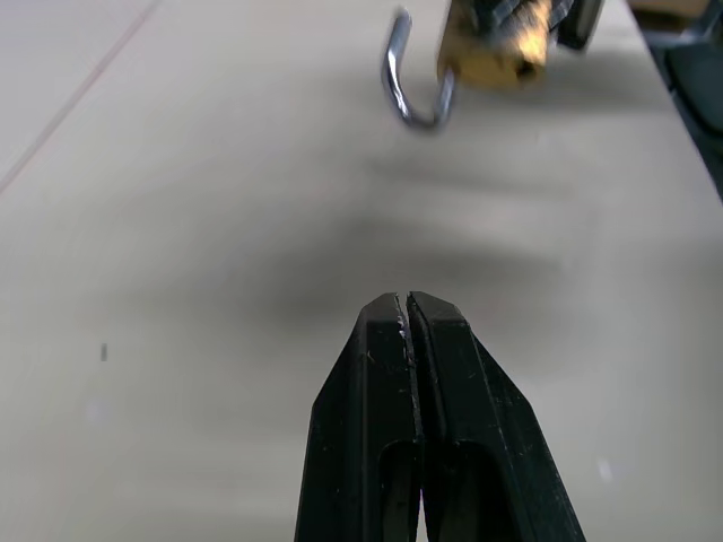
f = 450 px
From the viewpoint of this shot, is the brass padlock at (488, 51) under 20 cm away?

yep

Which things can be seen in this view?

Black gripper jaws, an open padlock, a pale surface, and dark items at the right edge

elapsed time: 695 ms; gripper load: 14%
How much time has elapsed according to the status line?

695 ms

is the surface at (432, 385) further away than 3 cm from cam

yep

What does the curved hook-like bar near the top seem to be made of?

Shiny metal, perhaps steel

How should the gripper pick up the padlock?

Close the jaws firmly around its solid body rather than the loose curved bar, which may swing.

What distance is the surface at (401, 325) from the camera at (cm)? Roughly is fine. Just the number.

8

